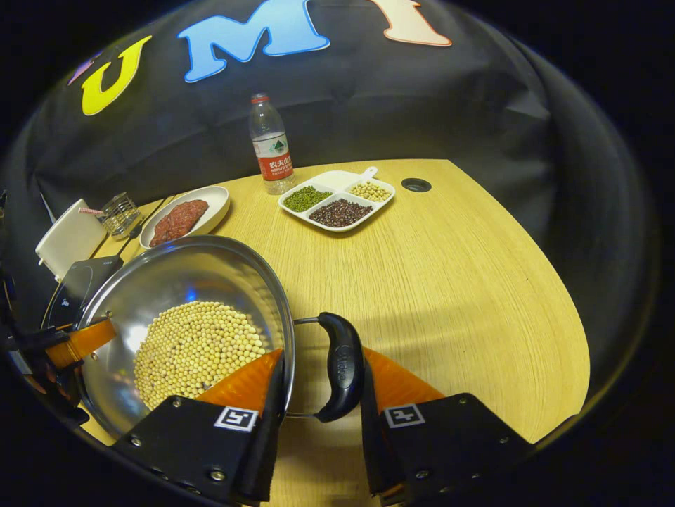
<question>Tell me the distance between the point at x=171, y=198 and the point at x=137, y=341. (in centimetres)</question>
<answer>47.2 cm</answer>
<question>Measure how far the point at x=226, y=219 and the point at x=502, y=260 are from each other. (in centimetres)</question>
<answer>43.5 cm</answer>
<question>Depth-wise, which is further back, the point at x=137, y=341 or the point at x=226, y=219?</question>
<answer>the point at x=226, y=219</answer>
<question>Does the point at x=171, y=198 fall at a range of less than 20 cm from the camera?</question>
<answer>no</answer>
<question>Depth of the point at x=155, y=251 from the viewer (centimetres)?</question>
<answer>19.5 cm</answer>
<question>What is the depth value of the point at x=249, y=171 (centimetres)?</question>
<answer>48.8 cm</answer>
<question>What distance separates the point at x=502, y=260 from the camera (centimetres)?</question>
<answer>22.9 cm</answer>
